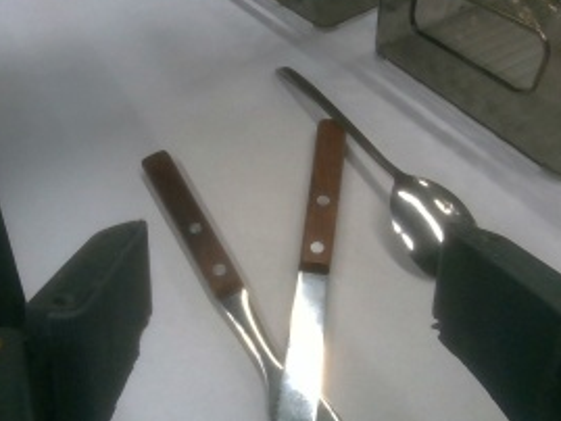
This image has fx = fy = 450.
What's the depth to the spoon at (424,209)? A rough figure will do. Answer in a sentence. The spoon at (424,209) lies at roughly 21 cm from the camera.
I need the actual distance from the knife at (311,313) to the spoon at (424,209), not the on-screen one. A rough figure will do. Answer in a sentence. The 3D distance between the knife at (311,313) and the spoon at (424,209) comes to 7 cm.
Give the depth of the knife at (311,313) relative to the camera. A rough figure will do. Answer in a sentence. The distance from the camera to the knife at (311,313) is 19 cm.
